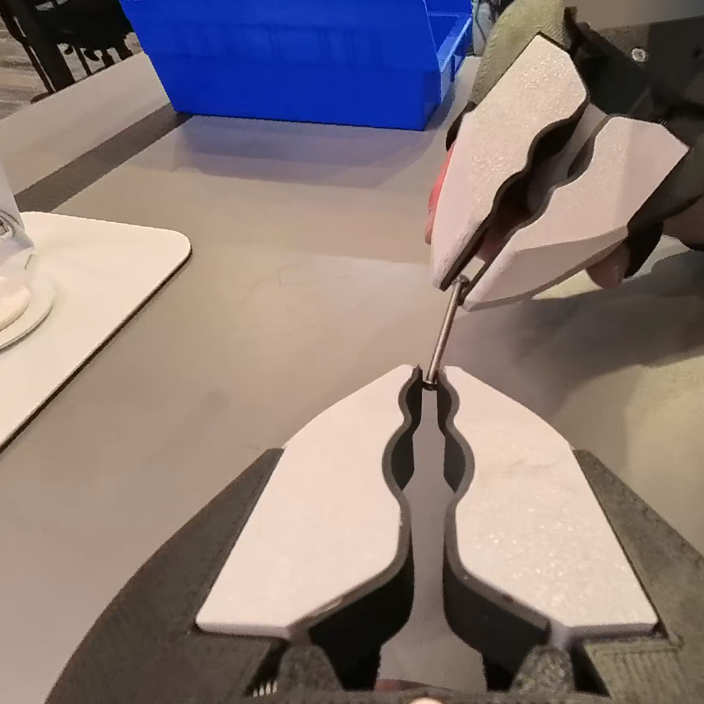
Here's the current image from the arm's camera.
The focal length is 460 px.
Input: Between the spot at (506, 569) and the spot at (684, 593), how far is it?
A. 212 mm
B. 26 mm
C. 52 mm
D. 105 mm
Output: B. 26 mm
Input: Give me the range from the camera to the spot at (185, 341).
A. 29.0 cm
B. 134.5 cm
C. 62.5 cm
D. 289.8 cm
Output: A. 29.0 cm
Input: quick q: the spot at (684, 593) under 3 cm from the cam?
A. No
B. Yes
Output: A. No
